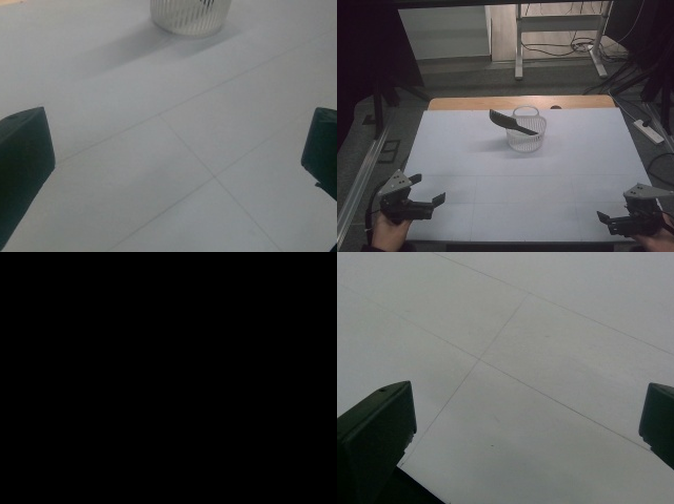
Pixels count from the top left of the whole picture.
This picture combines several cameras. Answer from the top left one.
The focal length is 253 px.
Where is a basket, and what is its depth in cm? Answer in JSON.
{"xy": [192, 14], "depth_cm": 34.5}
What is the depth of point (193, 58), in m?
0.349
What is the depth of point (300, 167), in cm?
26.1
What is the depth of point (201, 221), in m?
0.218
